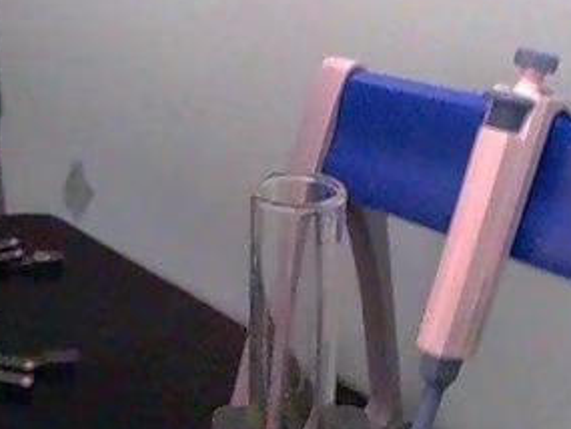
Range to the spot at pixel (225, 33)?
A: 119.1 centimeters
B: 215.5 centimeters
C: 65.8 centimeters
-> C
What's the camera depth reading for the spot at pixel (303, 401)?
A: 3.7 centimeters
B: 7.2 centimeters
C: 13.8 centimeters
-> C
Do you think the spot at pixel (521, 17) or the spot at pixel (141, 175) is closer to the camera?
A: the spot at pixel (141, 175)
B: the spot at pixel (521, 17)
-> B
Is the spot at pixel (399, 31) at a shallower depth than the spot at pixel (101, 161)?
A: Yes
B: No
-> A
what is distance of the spot at pixel (515, 217) to the camera
A: 34.1 centimeters
B: 24.3 centimeters
-> A
What is the direct line distance between the spot at pixel (303, 401) and the spot at pixel (399, 31)?
A: 91.1 centimeters
B: 414.9 centimeters
C: 194.4 centimeters
D: 42.7 centimeters
-> D
how far is the spot at pixel (101, 161) from the spot at pixel (225, 33) in real life
A: 26.4 centimeters
B: 66.6 centimeters
C: 41.9 centimeters
-> A
